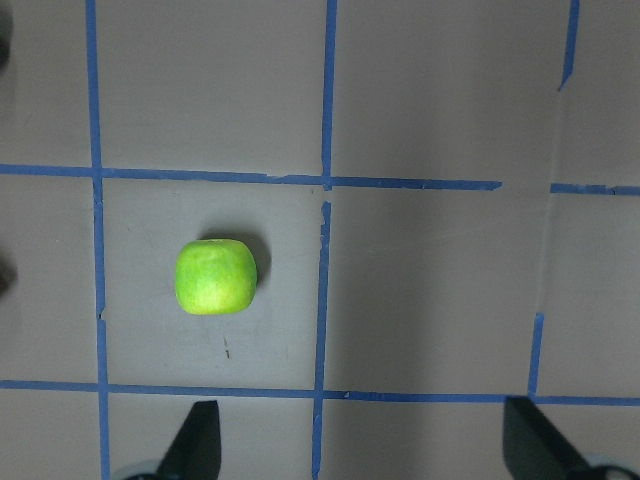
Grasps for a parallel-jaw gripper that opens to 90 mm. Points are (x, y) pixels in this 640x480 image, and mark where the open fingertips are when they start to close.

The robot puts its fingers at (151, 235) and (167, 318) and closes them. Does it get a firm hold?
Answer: No

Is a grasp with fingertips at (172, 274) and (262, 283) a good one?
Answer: Yes

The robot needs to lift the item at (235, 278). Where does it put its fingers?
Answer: [[170, 274], [263, 274]]

